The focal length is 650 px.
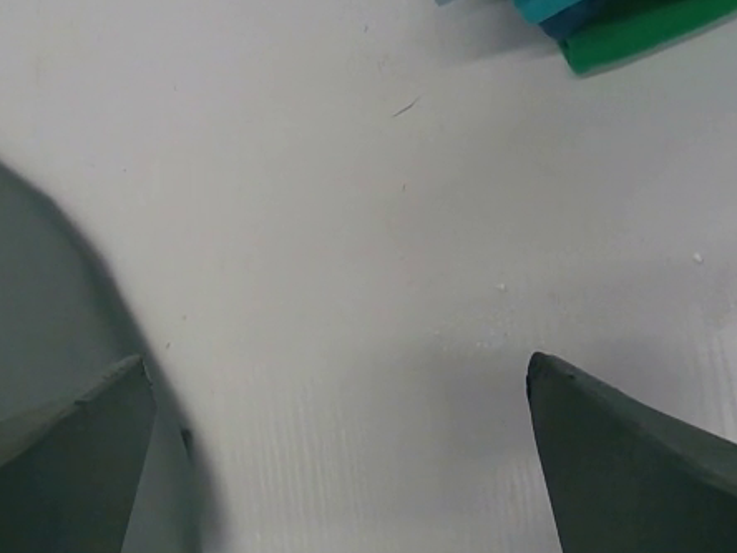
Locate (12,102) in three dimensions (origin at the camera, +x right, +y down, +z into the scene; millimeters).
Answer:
(-216, -106, 385)

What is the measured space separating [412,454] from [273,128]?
0.163 meters

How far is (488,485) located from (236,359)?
0.414 feet

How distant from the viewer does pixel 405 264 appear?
27.3 centimetres

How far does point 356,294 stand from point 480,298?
0.054 meters

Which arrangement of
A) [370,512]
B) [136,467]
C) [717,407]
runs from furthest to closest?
[370,512], [717,407], [136,467]

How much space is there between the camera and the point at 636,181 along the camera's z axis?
24.4 cm

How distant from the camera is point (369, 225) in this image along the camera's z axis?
0.282m

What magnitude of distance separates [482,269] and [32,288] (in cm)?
24.7

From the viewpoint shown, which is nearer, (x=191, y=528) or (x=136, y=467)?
(x=136, y=467)

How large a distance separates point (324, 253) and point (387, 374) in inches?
2.41

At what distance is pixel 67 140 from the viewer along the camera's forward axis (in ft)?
1.187

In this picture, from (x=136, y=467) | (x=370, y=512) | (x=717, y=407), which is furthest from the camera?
(x=370, y=512)

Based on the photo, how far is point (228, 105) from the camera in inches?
12.64

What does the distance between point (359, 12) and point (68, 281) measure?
0.661 feet

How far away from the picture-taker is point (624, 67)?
0.828 feet

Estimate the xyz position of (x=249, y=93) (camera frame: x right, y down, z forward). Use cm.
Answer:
(-5.8, -8.9, 31.7)

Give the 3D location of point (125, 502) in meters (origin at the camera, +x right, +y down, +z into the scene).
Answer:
(-0.050, 0.046, 0.128)

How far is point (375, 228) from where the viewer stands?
0.281 meters

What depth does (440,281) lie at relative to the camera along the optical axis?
0.875 feet

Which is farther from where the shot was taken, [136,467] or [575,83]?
[575,83]

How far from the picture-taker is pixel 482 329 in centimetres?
25.7

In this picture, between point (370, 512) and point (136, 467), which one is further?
point (370, 512)
